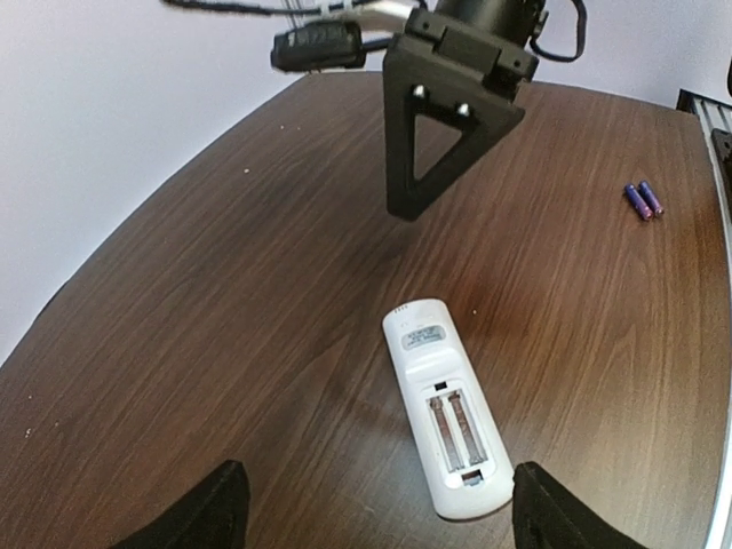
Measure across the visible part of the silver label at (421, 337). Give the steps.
True size ≈ 2.6 cm
Endpoints: (403, 343), (443, 330)
Size in the image = sqrt((443 - 403)^2 + (343 - 330)^2) = 42 px
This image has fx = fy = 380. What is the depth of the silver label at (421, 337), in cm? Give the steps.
Distance = focal length * true size / size in the image = 380 * 2.6 / 42 = 23.5 cm
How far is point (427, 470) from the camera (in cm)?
19.0
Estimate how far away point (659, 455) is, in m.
0.168
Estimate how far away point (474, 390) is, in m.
0.210
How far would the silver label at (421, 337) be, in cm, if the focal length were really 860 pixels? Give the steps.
Distance = focal length * true size / size in the image = 860 * 2.6 / 42 = 53.2 cm
